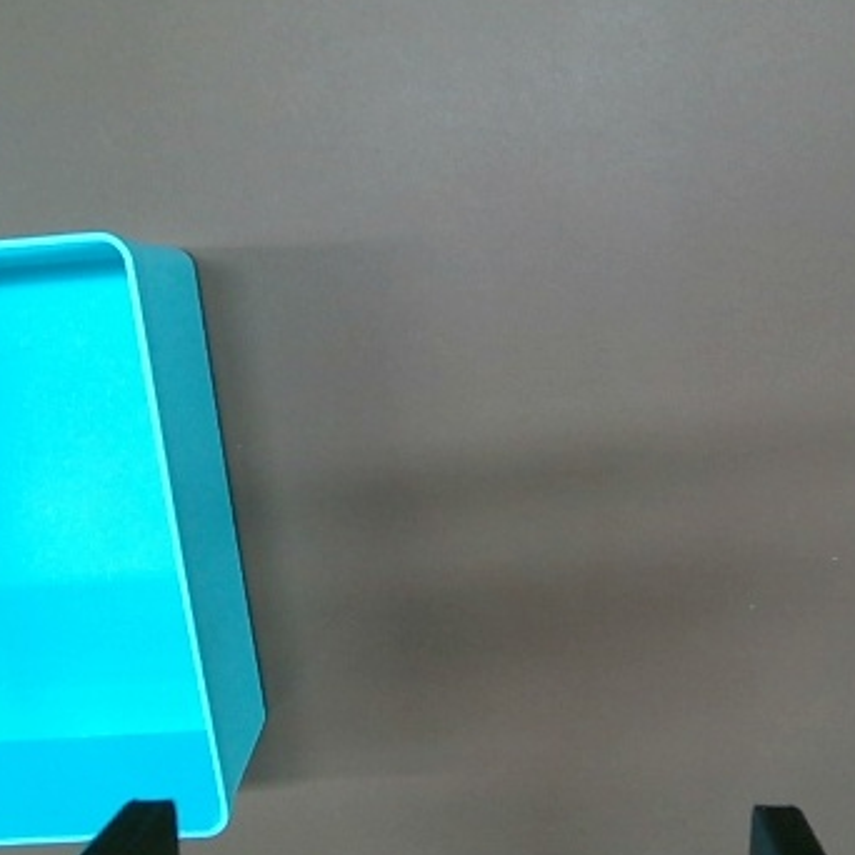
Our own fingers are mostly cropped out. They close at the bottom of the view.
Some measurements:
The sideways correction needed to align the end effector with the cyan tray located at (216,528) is 16.6 cm left.
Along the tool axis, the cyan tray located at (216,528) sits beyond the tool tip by 37.9 cm.
